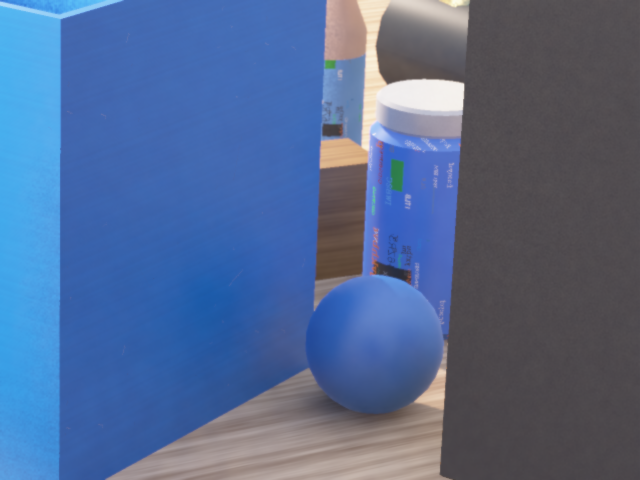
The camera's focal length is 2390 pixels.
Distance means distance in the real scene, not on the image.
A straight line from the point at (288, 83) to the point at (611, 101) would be 33.1 cm long.
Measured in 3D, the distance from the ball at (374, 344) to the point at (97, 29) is 21.7 cm.
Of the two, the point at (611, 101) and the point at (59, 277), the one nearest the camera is the point at (611, 101).
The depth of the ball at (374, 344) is 112.0 cm.
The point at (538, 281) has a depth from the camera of 86.0 cm.
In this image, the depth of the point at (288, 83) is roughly 113.3 cm.
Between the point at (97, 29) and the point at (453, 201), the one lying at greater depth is the point at (453, 201).
